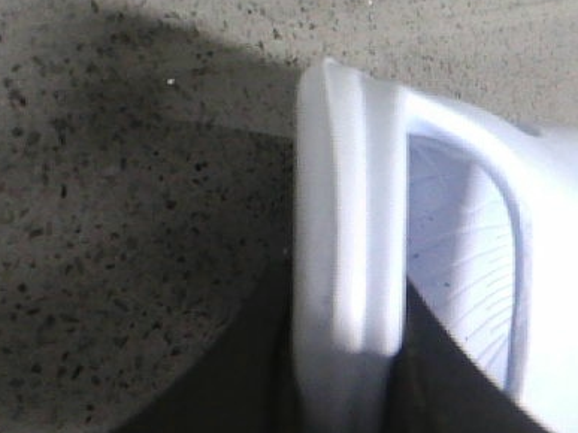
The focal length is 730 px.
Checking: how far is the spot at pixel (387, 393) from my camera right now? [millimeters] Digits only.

97

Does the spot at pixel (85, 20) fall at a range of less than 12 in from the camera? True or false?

True

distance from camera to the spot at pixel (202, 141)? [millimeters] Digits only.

181

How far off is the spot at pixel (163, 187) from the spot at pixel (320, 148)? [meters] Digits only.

0.071

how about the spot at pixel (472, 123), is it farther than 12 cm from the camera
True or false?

True

